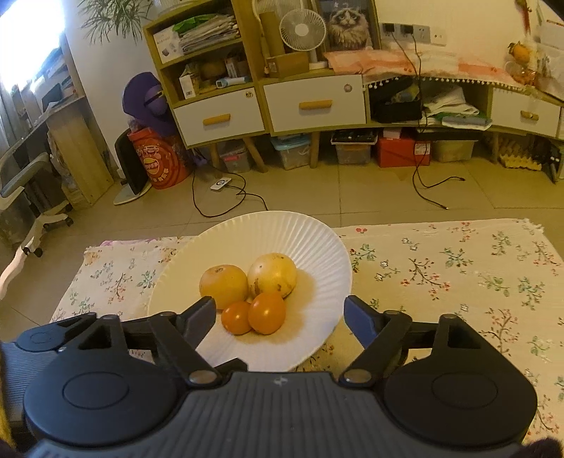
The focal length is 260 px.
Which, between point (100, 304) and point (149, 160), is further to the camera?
point (149, 160)

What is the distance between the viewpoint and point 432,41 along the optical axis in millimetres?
755

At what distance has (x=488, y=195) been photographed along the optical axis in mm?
753

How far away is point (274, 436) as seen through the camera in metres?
0.04

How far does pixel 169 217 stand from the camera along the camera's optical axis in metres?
1.05

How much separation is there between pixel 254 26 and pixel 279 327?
3.430 ft

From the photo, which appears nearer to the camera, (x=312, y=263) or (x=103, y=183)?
(x=312, y=263)

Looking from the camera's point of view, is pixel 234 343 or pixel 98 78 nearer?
pixel 234 343

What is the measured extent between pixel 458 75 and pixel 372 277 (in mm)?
933

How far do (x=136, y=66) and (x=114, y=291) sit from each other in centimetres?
133.3

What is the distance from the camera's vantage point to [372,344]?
0.07 metres

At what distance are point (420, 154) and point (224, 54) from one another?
0.93 meters

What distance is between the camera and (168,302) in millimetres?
260

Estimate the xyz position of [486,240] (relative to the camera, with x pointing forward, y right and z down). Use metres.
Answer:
(0.257, 0.262, 0.001)

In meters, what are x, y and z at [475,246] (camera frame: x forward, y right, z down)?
(0.255, 0.238, 0.008)

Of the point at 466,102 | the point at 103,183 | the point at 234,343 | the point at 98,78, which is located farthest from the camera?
the point at 103,183

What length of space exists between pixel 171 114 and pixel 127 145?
0.29m

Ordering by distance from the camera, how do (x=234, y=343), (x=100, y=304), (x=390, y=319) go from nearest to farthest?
1. (x=390, y=319)
2. (x=234, y=343)
3. (x=100, y=304)

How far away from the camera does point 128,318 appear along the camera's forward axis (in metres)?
0.28

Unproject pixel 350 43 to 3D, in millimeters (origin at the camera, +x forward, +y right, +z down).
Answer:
(851, 300, -828)

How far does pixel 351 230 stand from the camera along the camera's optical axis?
1.050 ft

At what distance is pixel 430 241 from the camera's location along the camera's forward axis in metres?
0.28

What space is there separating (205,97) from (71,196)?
128.3cm
